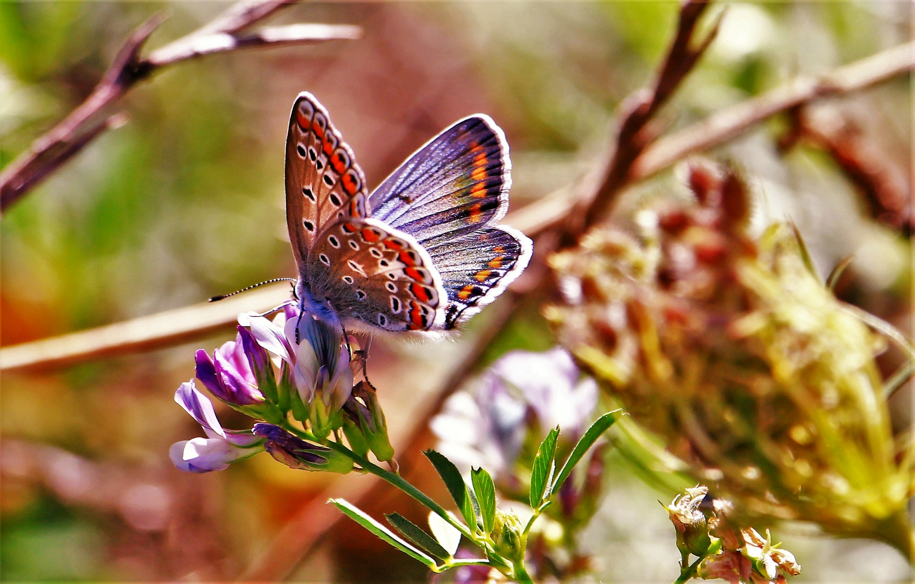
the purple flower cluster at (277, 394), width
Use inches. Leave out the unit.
0.6
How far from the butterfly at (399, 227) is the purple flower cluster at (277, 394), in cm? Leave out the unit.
2.4
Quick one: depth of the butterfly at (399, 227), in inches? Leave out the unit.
4.6
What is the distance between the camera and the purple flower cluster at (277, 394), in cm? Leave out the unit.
9.9
